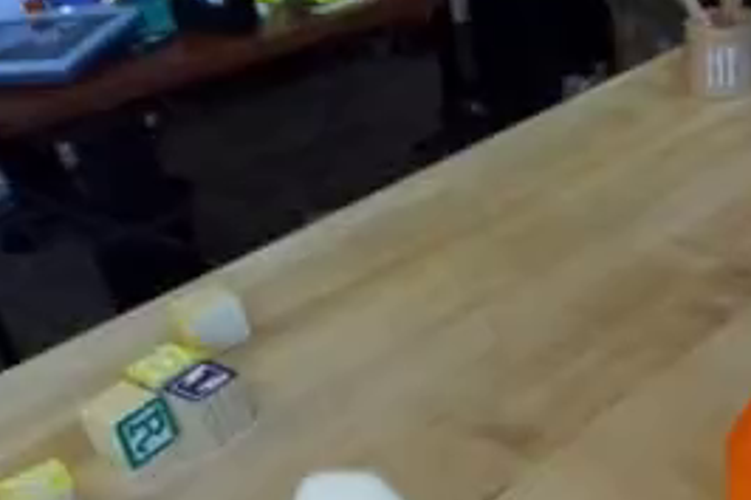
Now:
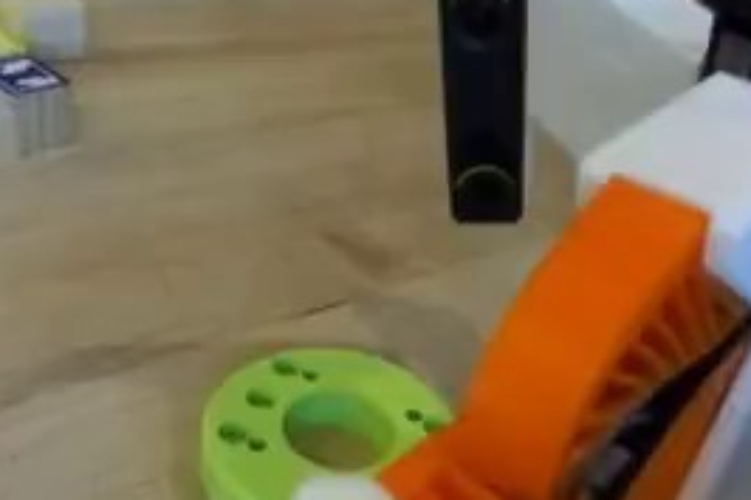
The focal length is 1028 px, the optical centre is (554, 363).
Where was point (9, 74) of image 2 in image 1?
[191, 384]
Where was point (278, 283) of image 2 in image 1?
[441, 493]
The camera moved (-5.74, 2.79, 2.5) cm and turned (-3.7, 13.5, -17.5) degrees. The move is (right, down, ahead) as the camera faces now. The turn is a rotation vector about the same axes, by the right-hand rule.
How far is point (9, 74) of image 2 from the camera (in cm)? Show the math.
In image 1: (191, 384)
Lens distortion: small
With the camera's turn undone = (191, 384) rotated by (3.7, -13.5, 17.5) degrees = (-88, 153)
Parallax in x = -88 - 9 = -97 px
Pixels from centre = -88 - 554 = -642 px
Depth = (focal length × move right - pixels from centre × move ahead) / parallax = (1028 × (-5.74) - (-642) × 2.5) / (-97) = (-5900.72 - (-1605)) / (-97) = -4295.72 / (-97) = 44.3 cm
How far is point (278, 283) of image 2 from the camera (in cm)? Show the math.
In image 1: (441, 493)
Lens distortion: small
With the camera's turn undone = (441, 493) rotated by (3.7, -13.5, 17.5) degrees = (163, 352)
Parallax in x = 163 - 278 = -115 px
Pixels from centre = 163 - 554 = -391 px
Depth = (focal length × move right - pixels from centre × move ahead) / parallax = (1028 × (-5.74) - (-391) × 2.5) / (-115) = (-5900.72 - (-977.5)) / (-115) = -4923.22 / (-115) = 42.8 cm
